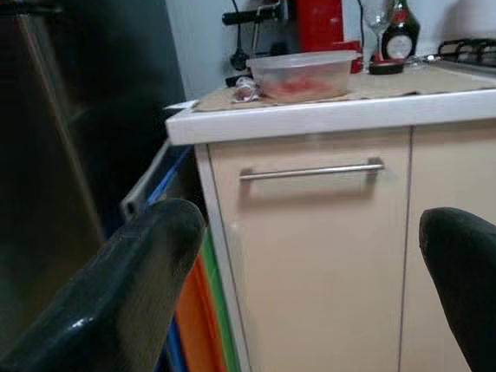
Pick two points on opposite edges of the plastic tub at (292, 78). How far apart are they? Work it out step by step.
Actual size ≈ 13.5 cm
Opposite edges: (257, 82), (349, 72)
Size in the image = sqrt((349 - 257)^2 + (82 - 72)^2) = 93 px
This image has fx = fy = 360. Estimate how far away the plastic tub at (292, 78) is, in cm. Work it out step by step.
Depth = focal length * actual size / size in the image = 360 * 13.5 / 93 = 52.3 cm
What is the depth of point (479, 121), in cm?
48.5
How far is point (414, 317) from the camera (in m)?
0.643
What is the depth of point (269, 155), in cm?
51.8
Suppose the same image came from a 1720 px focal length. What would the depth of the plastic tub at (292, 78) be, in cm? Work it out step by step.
Depth = focal length * actual size / size in the image = 1720 * 13.5 / 93 = 249.7 cm
